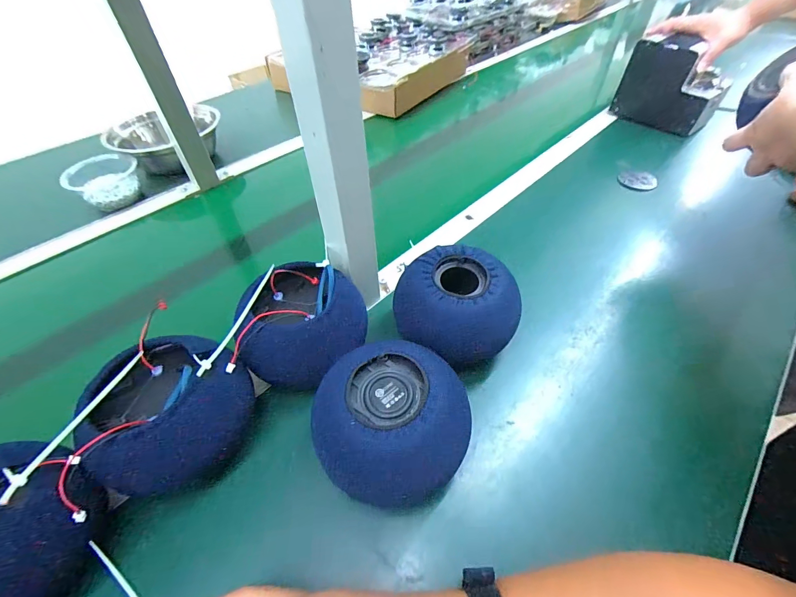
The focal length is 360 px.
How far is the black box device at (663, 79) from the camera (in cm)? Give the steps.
Endpoints: (696, 35), (655, 129)
True size ≈ 22.4 cm
Size in pixels = √((696 − 655)² + (129 − 35)²) = 103 px
Depth = focal length × true size ÷ size in pixels = 360 × 22.4 ÷ 103 = 78.3 cm
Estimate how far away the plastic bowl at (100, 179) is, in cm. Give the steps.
Endpoints: (59, 183), (141, 183)
True size ≈ 14.6 cm
Size in pixels = 141 − 59 = 82 px
Depth = focal length × true size ÷ size in pixels = 360 × 14.6 ÷ 82 = 64.1 cm
